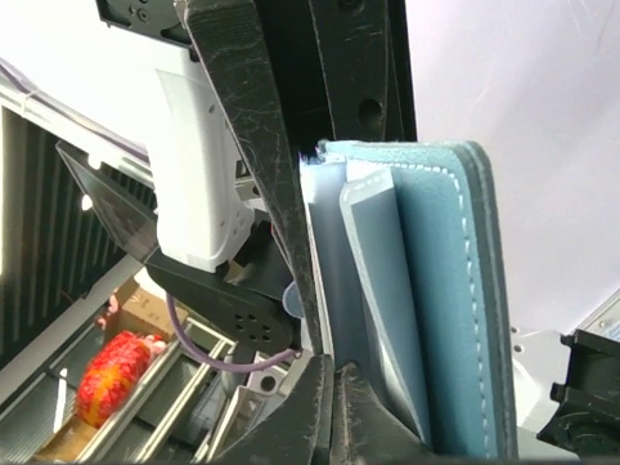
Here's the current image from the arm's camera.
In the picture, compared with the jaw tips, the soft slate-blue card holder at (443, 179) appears higher.
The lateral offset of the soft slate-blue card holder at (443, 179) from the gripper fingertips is 2 cm to the right.
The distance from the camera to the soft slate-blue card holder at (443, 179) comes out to 10 cm.
